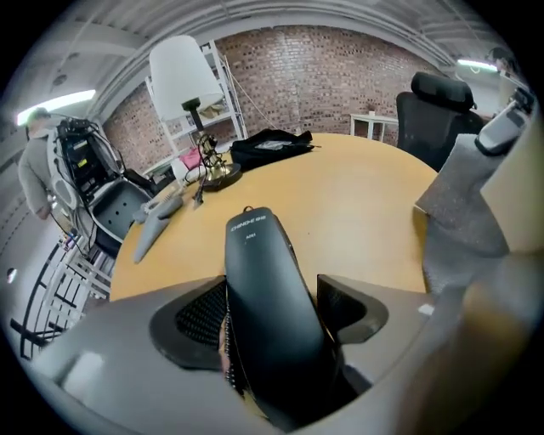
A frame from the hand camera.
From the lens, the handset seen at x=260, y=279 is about 91 mm away.
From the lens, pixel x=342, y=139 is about 464 mm away.
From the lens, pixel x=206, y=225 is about 219 mm away.
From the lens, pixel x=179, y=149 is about 1979 mm away.
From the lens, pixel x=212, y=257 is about 166 mm away.
